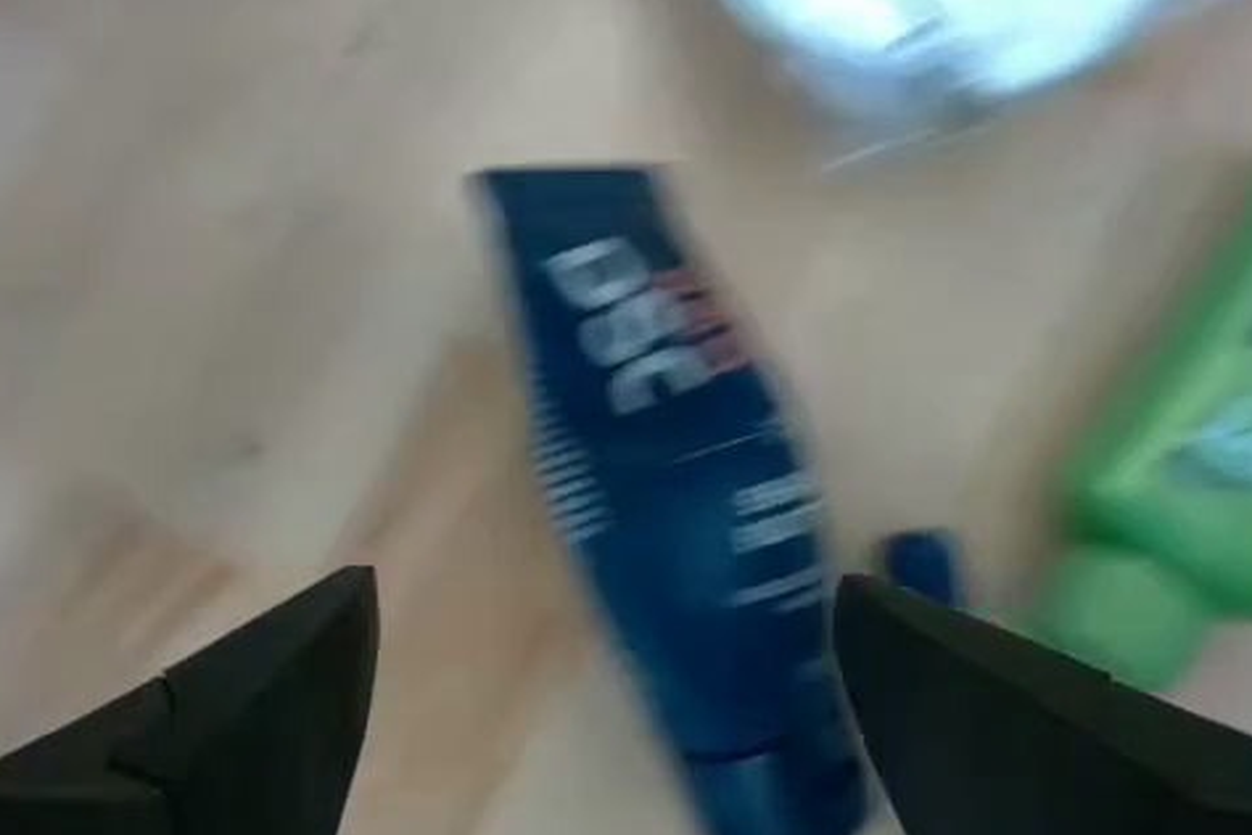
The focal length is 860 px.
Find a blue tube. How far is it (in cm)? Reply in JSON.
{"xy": [680, 490], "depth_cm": 10.5}
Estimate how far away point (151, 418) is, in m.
0.130
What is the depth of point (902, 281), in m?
0.141
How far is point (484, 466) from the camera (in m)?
0.136
